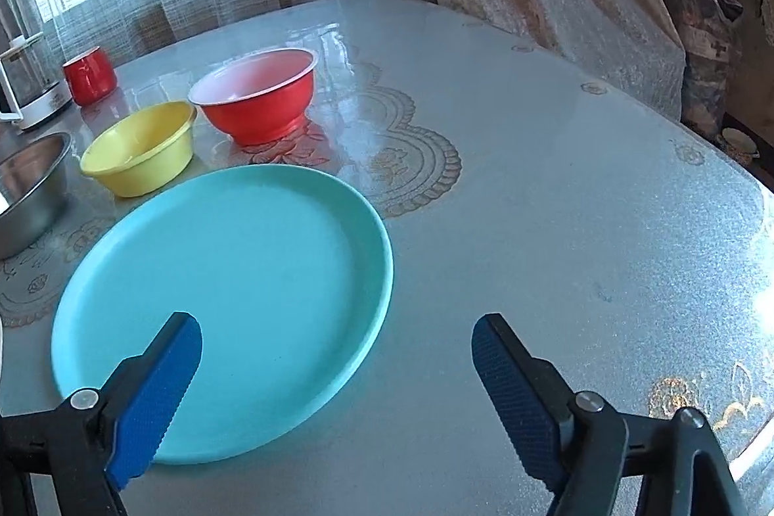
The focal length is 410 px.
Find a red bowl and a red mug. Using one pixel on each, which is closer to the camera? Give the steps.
Red bowl: at (258, 96), depth ≈ 28.7 cm
Red mug: at (90, 75), depth ≈ 57.5 cm
Comparison: 28.7 < 57.5
Closer: red bowl
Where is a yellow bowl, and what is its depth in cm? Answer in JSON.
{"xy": [134, 164], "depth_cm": 27.7}
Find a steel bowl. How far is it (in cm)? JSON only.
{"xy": [6, 211], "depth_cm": 24.7}
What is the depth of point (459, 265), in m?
0.197
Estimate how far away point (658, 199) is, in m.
0.196
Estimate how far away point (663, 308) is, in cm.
14.3
